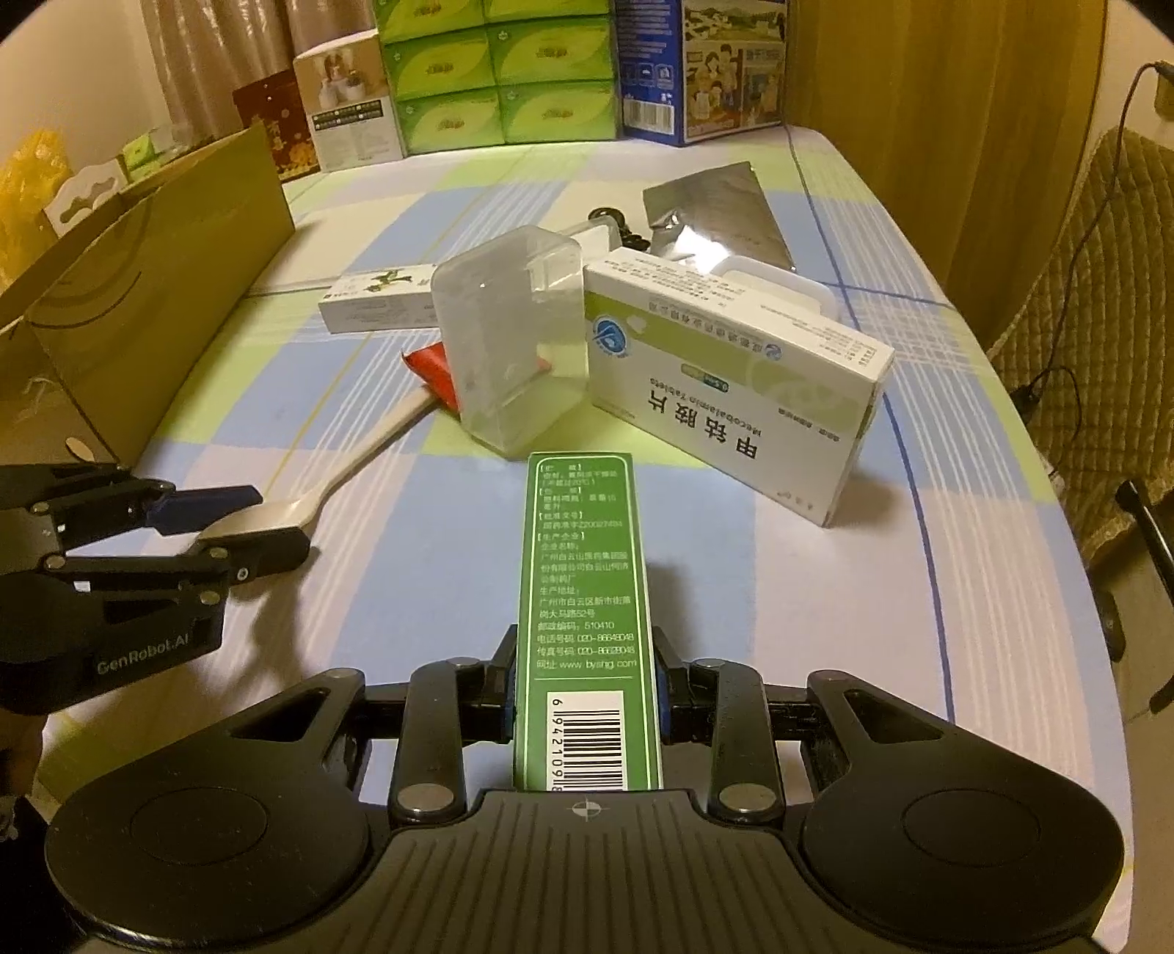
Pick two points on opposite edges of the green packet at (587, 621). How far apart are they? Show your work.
Actual size ≈ 2.6 cm
Edge pixels: (519, 621), (648, 621)
Size in pixels = 648 − 519 = 129 px
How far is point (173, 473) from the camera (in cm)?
25.9
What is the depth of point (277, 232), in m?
0.421
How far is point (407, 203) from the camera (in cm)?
45.9
